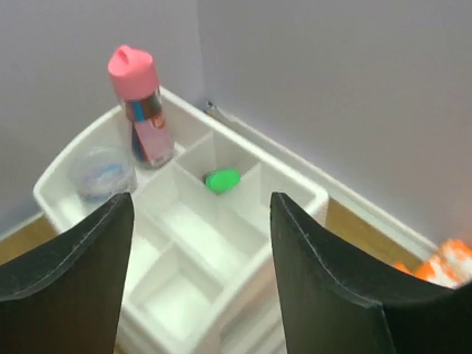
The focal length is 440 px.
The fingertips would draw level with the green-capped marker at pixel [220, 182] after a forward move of 12.4cm.
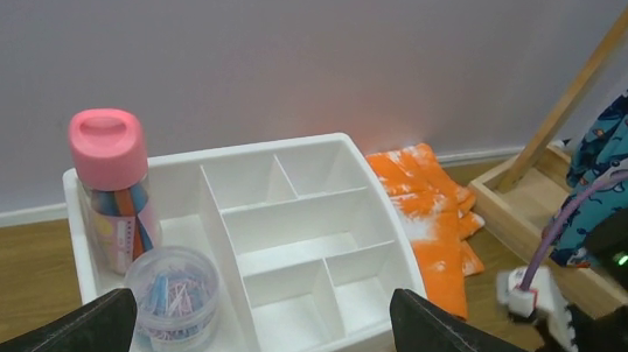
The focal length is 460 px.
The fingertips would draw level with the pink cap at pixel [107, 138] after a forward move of 12.8cm.
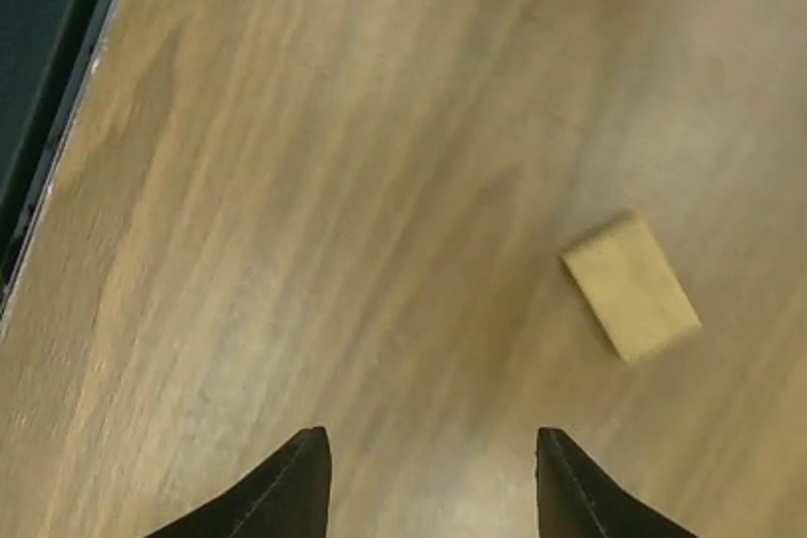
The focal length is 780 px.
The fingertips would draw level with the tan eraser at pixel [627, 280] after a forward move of 5.9cm.
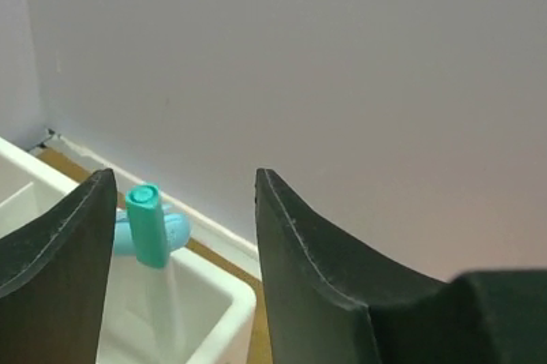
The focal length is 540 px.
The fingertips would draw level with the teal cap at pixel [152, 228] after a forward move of 1.7cm.
